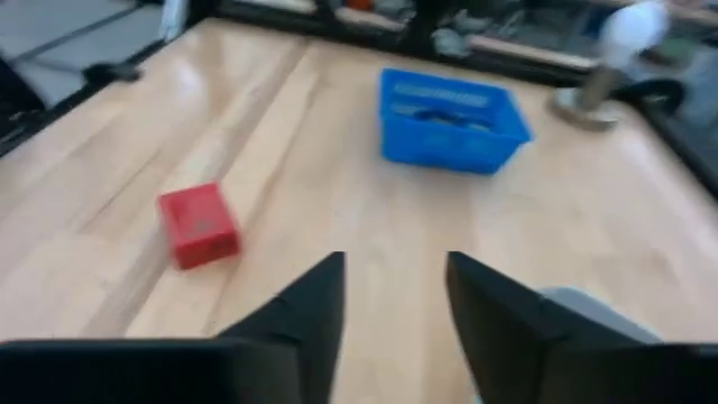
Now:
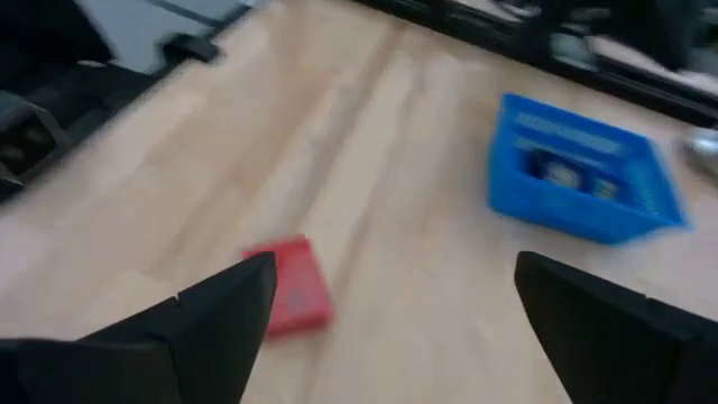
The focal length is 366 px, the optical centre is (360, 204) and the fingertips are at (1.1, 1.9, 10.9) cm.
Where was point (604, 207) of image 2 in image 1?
[473, 135]
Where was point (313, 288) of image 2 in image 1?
[220, 216]
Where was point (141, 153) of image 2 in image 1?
[67, 149]
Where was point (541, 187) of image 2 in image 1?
[421, 127]
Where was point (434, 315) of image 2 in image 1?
[338, 238]
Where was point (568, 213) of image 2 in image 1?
[448, 149]
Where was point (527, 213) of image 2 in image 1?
[416, 157]
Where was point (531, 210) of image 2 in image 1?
[418, 152]
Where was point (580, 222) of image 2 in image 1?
[457, 156]
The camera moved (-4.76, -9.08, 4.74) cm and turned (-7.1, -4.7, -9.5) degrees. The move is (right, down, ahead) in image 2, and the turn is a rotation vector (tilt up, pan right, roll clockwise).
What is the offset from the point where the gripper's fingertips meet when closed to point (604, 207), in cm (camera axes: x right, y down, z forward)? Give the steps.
Same point in image 1: (473, 135)
Lens distortion: small
With the camera's turn undone = (473, 135) rotated by (7.1, 4.7, 9.5) degrees = (525, 108)
Shift in y = 108 - 207 = -99 px
Pixels from centre = 108 - 204 = -96 px
Depth = (focal length * move down - pixels from centre * move ahead) / shift = (366 * (-9.08) - (-96) * 4.74) / (-99) = (-3323.28 - (-455.04)) / (-99) = -2868.24 / (-99) = 29.0 cm
Right of the camera = (x - centre x) * depth / focal length = (604 - 360) * 29.0 / 366 = 19.3 cm
Down from the camera = (y - centre y) * depth / focal length = (207 - 204) * 29.0 / 366 = 0.2 cm
Offset = (right, down, depth) - fingertips = (19.3, 0.2, 29.0) - (1.1, 1.9, 10.9) = (18.2, -1.7, 18.1) cm
Is that point where the fingertips would close? no
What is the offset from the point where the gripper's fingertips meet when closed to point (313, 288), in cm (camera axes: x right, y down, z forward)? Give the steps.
Same point in image 1: (220, 216)
Lens distortion: small
With the camera's turn undone = (220, 216) rotated by (7.1, 4.7, 9.5) degrees = (256, 151)
Shift in y = 151 - 288 = -137 px
Pixels from centre = 151 - 204 = -53 px
Depth = (focal length * move down - pixels from centre * move ahead) / shift = (366 * (-9.08) - (-53) * 4.74) / (-137) = (-3323.28 - (-251.22)) / (-137) = -3072.06 / (-137) = 22.4 cm
Right of the camera = (x - centre x) * depth / focal length = (313 - 360) * 22.4 / 366 = -2.9 cm
Down from the camera = (y - centre y) * depth / focal length = (288 - 204) * 22.4 / 366 = 5.1 cm
Offset = (right, down, depth) - fingertips = (-2.9, 5.1, 22.4) - (1.1, 1.9, 10.9) = (-4.0, 3.2, 11.5) cm
Is that point where the fingertips would close? no
